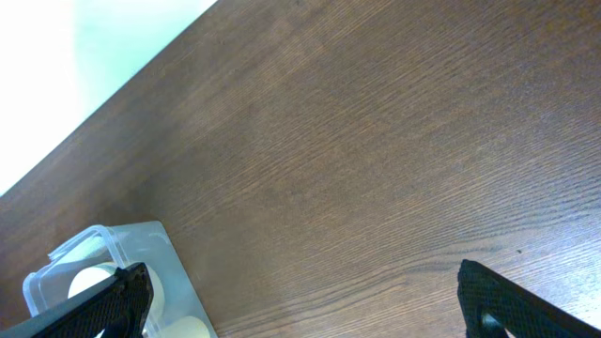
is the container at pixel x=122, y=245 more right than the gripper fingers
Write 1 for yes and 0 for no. 0
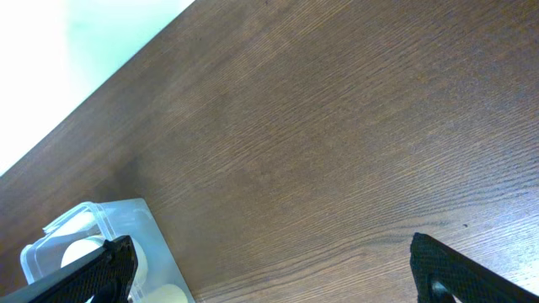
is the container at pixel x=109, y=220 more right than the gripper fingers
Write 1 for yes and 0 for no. 0
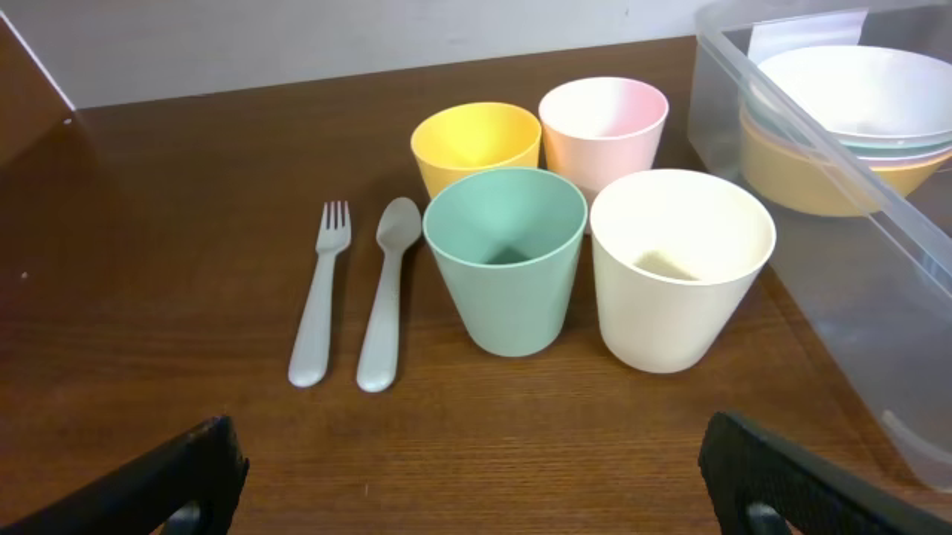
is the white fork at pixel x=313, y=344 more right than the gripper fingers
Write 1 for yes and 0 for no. 0
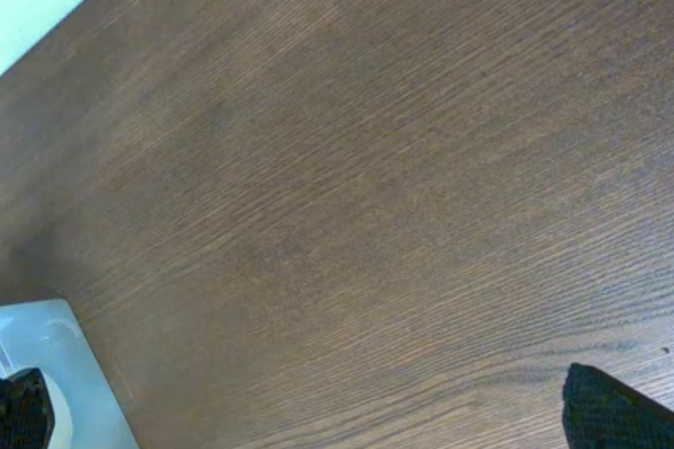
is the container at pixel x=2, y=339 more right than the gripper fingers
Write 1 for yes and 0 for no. 0
